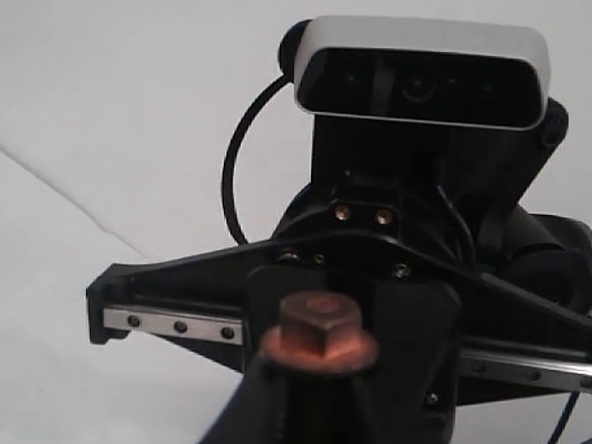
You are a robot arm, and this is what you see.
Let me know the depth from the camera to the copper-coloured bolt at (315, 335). 104 mm
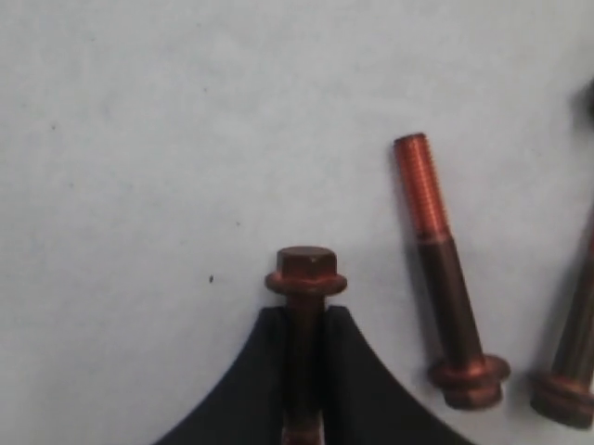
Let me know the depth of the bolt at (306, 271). 109 mm
